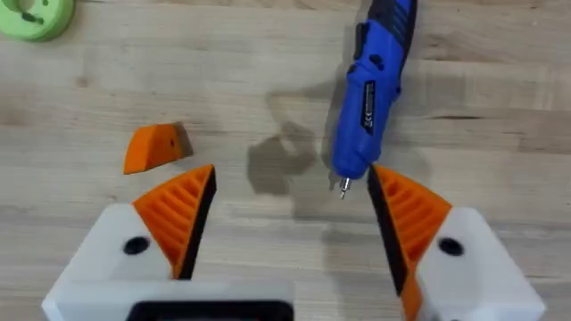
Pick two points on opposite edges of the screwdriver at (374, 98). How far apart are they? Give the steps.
Actual size ≈ 4.7 cm
Endpoints: (345, 92), (393, 102)
Apparent size = √((393 - 345)² + (102 - 92)²) = 49 px
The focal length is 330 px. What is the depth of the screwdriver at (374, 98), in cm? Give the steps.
Depth = focal length · actual size / apparent size = 330 · 4.7 / 49 = 31.7 cm
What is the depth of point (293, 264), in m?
0.379
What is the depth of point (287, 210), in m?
0.371
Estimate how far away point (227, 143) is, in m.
0.362
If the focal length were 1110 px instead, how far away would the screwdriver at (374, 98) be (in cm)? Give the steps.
Depth = focal length · actual size / apparent size = 1110 · 4.7 / 49 = 106.5 cm
